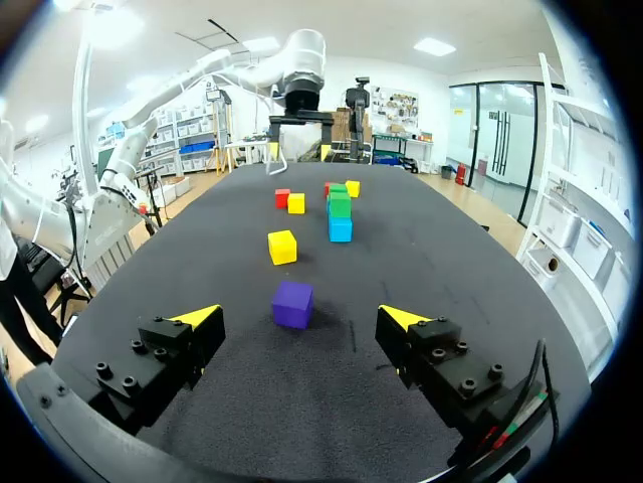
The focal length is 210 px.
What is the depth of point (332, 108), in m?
4.017
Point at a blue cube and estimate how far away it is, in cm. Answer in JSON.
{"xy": [340, 226], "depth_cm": 29.9}
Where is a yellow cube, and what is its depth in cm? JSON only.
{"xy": [282, 244], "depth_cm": 25.4}
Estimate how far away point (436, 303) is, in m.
0.195
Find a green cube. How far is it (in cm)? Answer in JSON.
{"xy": [338, 200], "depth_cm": 30.0}
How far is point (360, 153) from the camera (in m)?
2.710
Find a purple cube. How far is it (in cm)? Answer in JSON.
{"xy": [293, 297], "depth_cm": 17.5}
